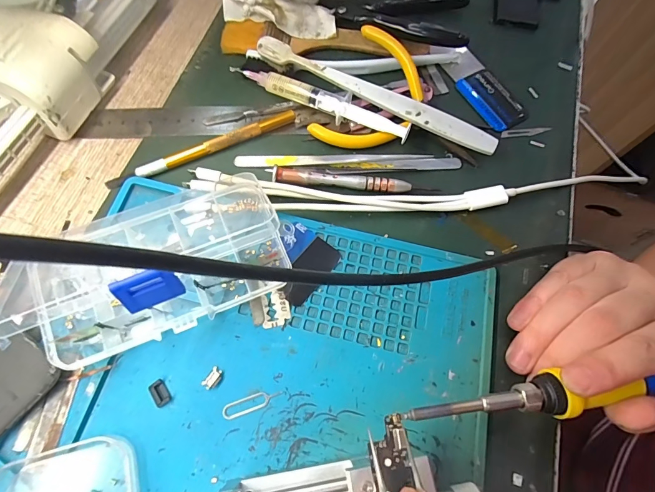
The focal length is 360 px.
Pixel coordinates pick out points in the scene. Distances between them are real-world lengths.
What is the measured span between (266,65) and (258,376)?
21.8cm

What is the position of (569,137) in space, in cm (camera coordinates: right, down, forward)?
(18.2, -8.1, 27.0)

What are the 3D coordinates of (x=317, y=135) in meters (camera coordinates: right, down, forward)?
(-0.007, -0.079, 0.257)

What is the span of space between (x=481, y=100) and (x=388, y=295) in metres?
0.173

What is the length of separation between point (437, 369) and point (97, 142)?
0.274 m

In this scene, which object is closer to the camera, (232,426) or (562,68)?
(232,426)

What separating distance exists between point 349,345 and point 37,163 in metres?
0.247

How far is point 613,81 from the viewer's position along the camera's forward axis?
0.710m

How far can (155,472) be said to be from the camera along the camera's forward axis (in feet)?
0.596

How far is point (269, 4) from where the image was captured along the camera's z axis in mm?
291

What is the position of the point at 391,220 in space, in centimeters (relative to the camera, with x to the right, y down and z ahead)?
(4.3, -1.7, 23.9)

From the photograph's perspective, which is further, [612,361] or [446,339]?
[446,339]

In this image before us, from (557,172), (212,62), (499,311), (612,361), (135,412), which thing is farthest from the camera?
(212,62)

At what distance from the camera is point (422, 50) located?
0.942 feet

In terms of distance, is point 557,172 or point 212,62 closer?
point 557,172

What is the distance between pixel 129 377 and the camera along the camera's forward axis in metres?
0.197

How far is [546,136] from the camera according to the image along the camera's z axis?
0.270 m

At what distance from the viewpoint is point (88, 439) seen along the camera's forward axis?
0.180m

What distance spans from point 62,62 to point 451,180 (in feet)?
0.856

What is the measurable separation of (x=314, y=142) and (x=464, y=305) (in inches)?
5.92

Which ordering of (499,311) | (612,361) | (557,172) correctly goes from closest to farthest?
1. (612,361)
2. (499,311)
3. (557,172)

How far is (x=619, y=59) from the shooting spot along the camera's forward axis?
2.380ft

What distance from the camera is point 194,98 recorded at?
272mm
